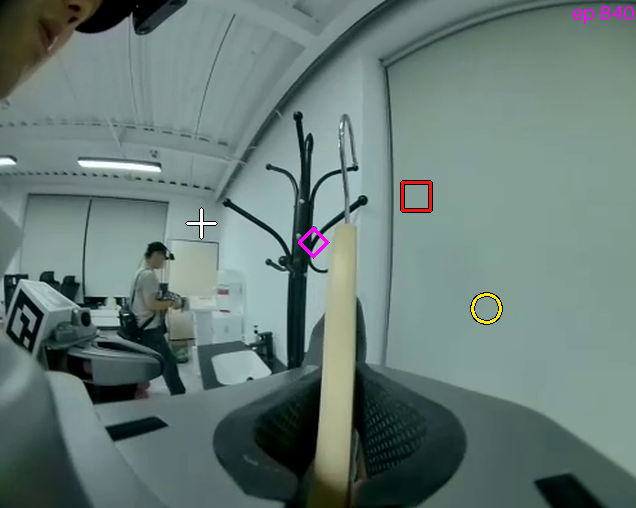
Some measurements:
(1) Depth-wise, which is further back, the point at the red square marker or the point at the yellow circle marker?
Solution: The point at the red square marker
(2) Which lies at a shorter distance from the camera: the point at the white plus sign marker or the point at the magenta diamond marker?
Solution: The point at the magenta diamond marker
